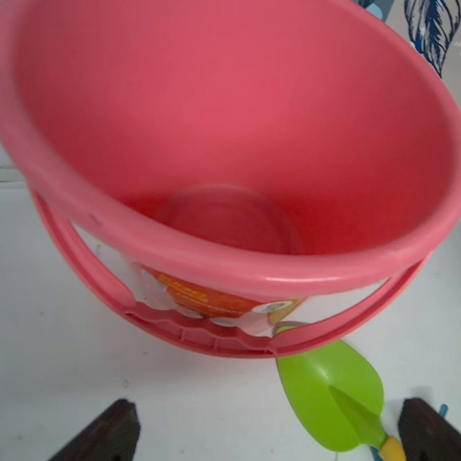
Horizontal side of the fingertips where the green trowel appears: right
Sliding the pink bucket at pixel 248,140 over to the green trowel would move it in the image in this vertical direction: down.
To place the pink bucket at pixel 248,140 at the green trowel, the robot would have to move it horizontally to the right in the image.
